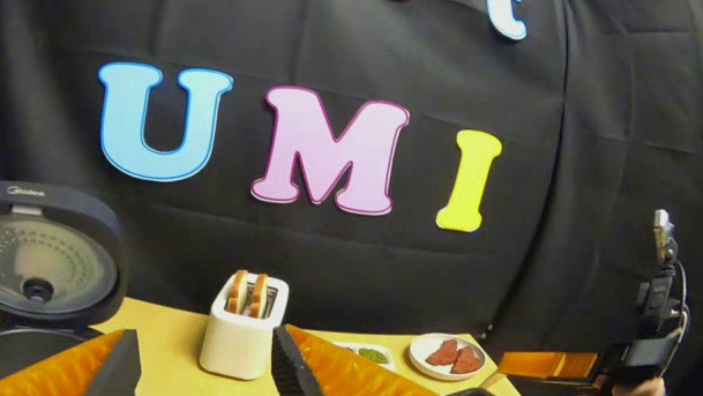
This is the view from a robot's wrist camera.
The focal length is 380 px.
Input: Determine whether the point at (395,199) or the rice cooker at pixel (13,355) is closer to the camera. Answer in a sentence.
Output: Between the point at (395,199) and the rice cooker at pixel (13,355), the one that comes first in depth is the rice cooker at pixel (13,355).
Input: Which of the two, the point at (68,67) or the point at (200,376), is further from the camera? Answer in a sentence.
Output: Looking at the point at (68,67) and the point at (200,376), the one further back is the point at (68,67).
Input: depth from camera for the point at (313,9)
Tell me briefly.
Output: The point at (313,9) sits 32.4 in from the camera.
